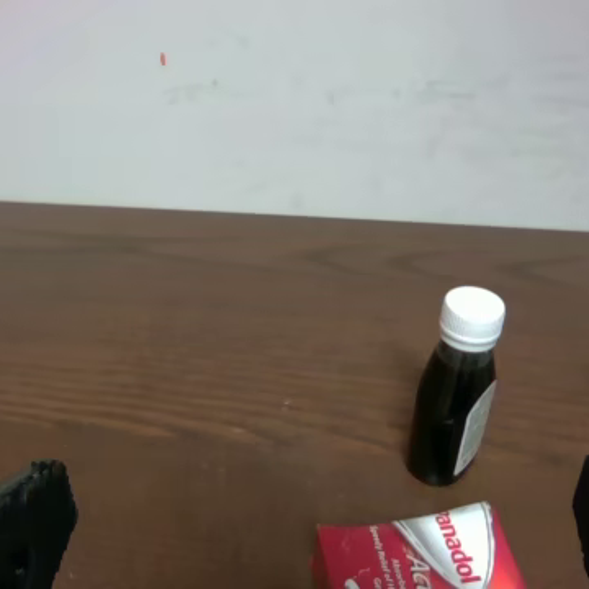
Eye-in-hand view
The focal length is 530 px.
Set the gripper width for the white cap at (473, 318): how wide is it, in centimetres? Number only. 2.9
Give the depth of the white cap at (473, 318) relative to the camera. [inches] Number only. 9.9
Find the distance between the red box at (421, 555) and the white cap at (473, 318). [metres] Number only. 0.108
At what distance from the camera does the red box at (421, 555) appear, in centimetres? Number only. 22.7
